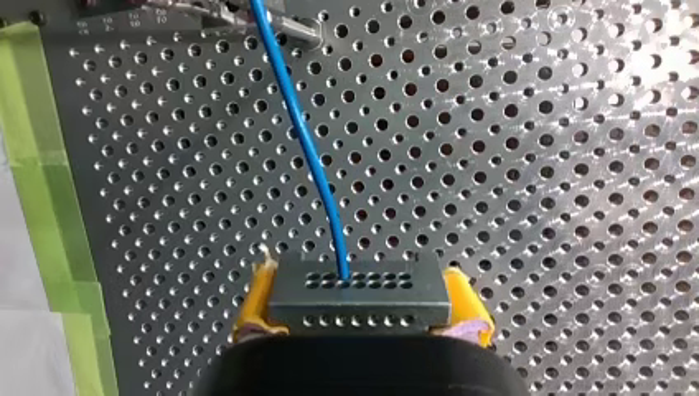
Q1. In this picture, how far from the camera is the tabletop at <534, 165>? Reply in plain English.
A1. Judging by eye, the tabletop at <534, 165> is 12.3 in from the camera.

